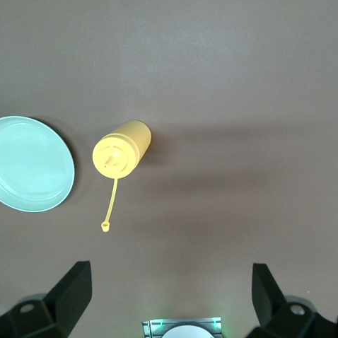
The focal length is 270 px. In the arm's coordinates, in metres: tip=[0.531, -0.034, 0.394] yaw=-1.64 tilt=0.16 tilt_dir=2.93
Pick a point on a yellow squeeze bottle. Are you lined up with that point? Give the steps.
Yellow squeeze bottle: pixel (121, 149)
Spot straight below the gripper: (189, 144)
Offset right in the image: about -0.091 m
Offset up in the image: about 0.026 m
Image right, in the arm's axes = (cos(yaw), sin(yaw)) = (cos(-1.64), sin(-1.64)) = (-0.069, -0.998)
Image up, in the arm's axes = (-sin(yaw), cos(yaw)) = (0.998, -0.069)
Move = offset right * image right + offset up * image up = -0.091 * (-0.069, -0.998) + 0.026 * (0.998, -0.069) = (0.032, 0.089) m
New position = tip + move = (0.531, -0.034) + (0.032, 0.089) = (0.563, 0.055) m
Distance to move = sqrt(0.032^2 + 0.089^2) = 0.095 m
Lined up (within 0.02 m)? 0.095 >= 0.02, so no
